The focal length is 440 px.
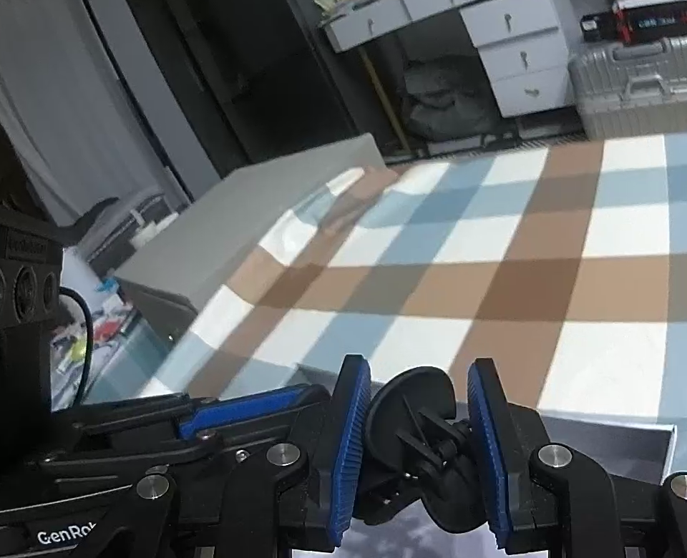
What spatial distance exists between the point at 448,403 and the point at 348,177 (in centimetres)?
48.5

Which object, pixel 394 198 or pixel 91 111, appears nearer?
pixel 394 198

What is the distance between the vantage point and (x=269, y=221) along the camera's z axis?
1.717 feet

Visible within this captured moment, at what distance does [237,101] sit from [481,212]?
2.316 metres

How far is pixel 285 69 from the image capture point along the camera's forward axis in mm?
1929

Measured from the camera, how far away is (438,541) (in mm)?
175

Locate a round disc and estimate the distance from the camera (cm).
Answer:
(421, 400), 12.1 cm

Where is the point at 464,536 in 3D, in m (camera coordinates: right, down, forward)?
(0.049, 0.118, 0.171)

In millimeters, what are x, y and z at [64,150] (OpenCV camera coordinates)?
(-2141, -900, 2738)

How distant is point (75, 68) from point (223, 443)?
143.88 inches

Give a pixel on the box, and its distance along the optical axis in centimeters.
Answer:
[625, 432], 11.5 centimeters

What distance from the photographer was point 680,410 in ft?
0.513

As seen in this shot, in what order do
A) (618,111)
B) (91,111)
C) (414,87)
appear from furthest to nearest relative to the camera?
(91,111)
(414,87)
(618,111)

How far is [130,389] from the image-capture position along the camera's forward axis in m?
0.832

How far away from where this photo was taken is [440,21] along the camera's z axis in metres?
1.779

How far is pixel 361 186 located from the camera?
1.818 ft

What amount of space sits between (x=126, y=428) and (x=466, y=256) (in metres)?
0.278

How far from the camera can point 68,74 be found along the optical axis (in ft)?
8.667

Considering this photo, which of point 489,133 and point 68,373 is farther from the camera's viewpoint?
point 489,133
